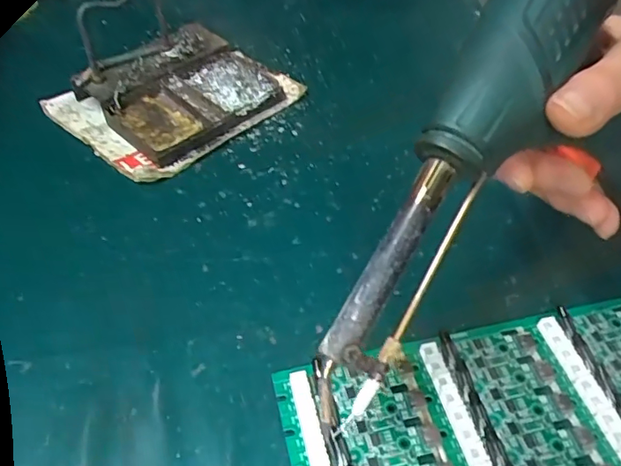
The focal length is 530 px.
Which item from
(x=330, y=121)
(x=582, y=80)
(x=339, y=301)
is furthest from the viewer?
(x=330, y=121)

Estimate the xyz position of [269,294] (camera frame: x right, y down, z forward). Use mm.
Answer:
(-22, 32, 279)

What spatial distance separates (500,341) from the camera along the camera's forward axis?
0.26 metres

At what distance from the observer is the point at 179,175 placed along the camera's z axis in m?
0.34

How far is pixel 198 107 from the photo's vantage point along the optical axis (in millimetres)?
371

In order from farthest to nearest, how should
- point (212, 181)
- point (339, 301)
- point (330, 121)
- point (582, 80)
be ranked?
point (330, 121)
point (212, 181)
point (339, 301)
point (582, 80)

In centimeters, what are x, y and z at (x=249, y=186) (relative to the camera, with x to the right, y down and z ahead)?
(-3.8, -2.9, 33.1)

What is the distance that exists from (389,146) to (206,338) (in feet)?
0.59

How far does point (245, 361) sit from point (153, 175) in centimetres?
14.0

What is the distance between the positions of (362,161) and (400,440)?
0.609 ft

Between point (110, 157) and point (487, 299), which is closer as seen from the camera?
point (487, 299)

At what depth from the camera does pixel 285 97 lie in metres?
0.39

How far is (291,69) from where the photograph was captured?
419 mm

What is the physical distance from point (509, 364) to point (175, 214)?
199 mm

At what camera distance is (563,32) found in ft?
0.61

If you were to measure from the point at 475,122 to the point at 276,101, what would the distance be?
215 mm

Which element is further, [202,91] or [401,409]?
[202,91]

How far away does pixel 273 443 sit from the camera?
0.22 metres

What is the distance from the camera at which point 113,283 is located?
0.28 meters

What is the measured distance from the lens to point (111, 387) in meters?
0.24

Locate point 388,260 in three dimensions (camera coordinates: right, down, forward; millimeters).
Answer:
(28, 10, 189)

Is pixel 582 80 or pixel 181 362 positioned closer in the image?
pixel 582 80

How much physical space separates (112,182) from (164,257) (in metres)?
0.07
